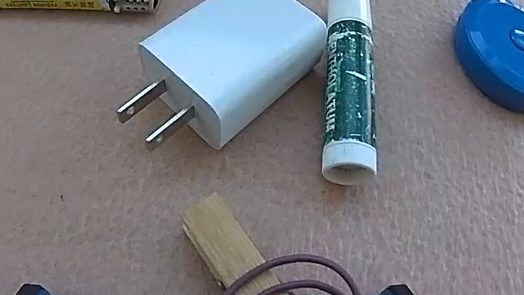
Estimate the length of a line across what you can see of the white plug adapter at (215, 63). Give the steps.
True size ≈ 3.6 cm
Opposite edges: (176, 18), (258, 113)
Size in pixels = sqrt((258 - 176)^2 + (113 - 18)^2) = 125 px
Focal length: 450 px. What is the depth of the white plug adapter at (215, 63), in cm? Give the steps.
Depth = focal length * true size / size in pixels = 450 * 3.6 / 125 = 13.0 cm
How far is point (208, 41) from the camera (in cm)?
12.2
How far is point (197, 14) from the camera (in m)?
0.127
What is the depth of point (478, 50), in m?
0.135
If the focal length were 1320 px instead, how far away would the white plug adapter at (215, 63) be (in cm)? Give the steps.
Depth = focal length * true size / size in pixels = 1320 * 3.6 / 125 = 38.0 cm
